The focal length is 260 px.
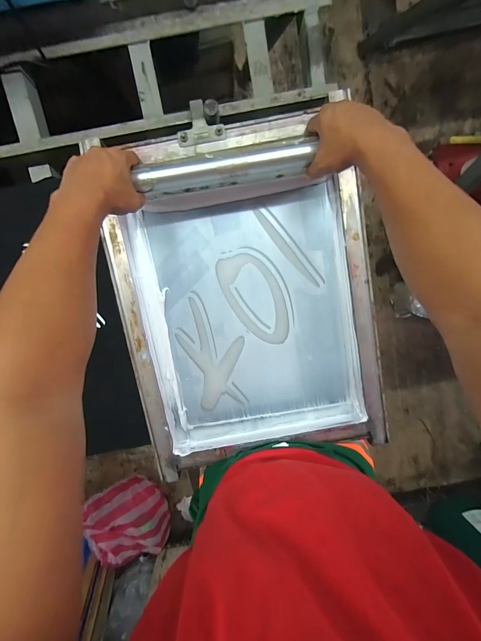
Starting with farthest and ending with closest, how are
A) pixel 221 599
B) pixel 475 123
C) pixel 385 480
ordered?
pixel 385 480
pixel 475 123
pixel 221 599

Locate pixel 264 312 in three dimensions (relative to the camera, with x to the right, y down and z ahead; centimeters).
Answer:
(4.9, -1.5, 54.0)

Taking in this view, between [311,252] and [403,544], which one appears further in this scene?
[311,252]

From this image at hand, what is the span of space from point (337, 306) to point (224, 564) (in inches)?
17.60

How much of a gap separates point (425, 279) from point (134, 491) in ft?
5.387

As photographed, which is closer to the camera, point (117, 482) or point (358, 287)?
point (358, 287)

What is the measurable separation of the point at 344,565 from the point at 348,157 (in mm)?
415

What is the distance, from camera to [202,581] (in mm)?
202

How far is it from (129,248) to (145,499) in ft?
4.728

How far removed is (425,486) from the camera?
5.096 ft

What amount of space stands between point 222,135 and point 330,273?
12.64 inches

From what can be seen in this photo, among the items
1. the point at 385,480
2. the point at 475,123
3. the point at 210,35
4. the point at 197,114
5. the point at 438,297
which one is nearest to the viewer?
the point at 438,297

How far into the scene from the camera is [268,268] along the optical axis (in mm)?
526

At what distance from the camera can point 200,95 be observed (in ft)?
2.957

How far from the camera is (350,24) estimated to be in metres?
1.135

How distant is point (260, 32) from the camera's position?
47.7cm

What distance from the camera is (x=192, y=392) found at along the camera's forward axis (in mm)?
562

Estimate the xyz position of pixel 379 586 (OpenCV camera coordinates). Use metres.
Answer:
(0.094, 0.180, 0.179)

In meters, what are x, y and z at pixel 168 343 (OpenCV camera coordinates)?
(-0.148, 0.048, 0.546)

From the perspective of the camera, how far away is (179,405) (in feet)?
1.850

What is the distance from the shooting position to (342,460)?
19.54 inches

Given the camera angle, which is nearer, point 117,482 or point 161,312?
point 161,312

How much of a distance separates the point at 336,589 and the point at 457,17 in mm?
1848
